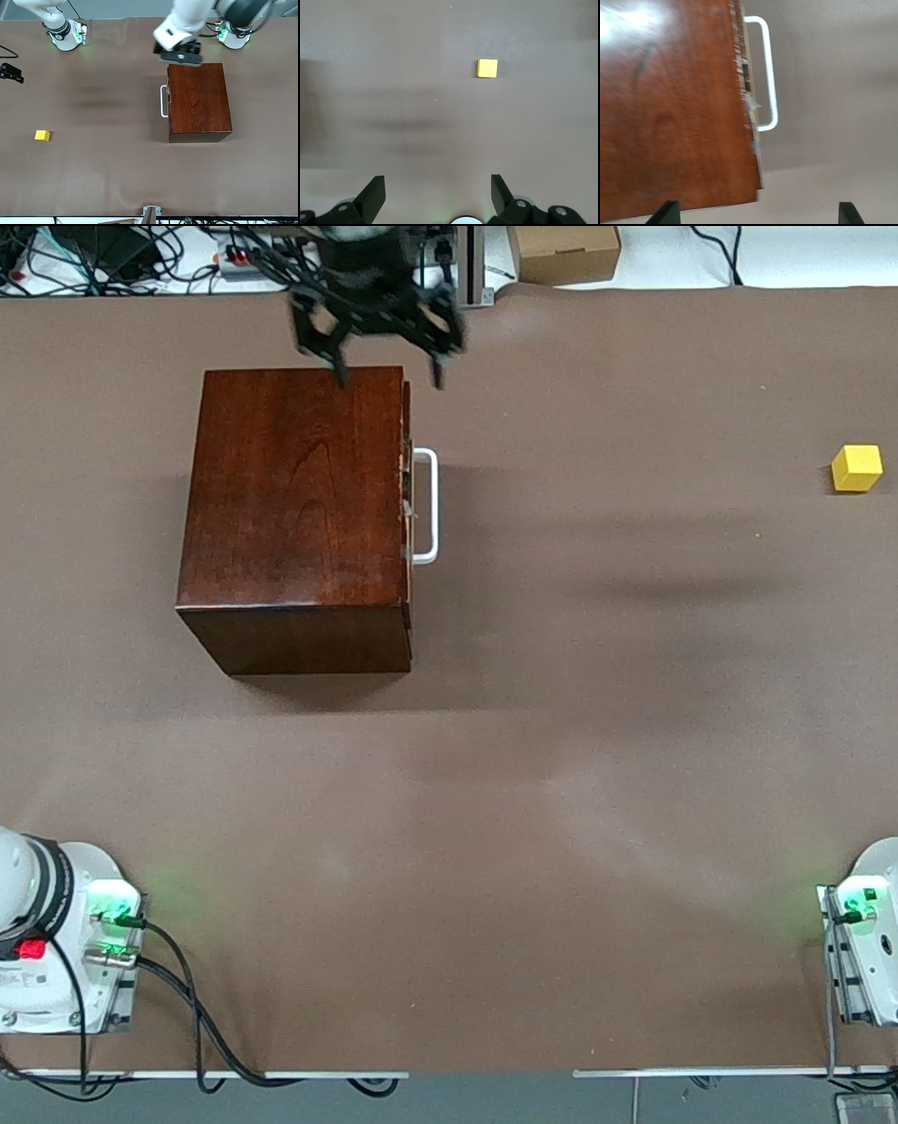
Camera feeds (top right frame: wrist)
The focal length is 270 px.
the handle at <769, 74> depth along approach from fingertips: 399 millimetres
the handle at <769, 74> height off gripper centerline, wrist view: 110 millimetres up
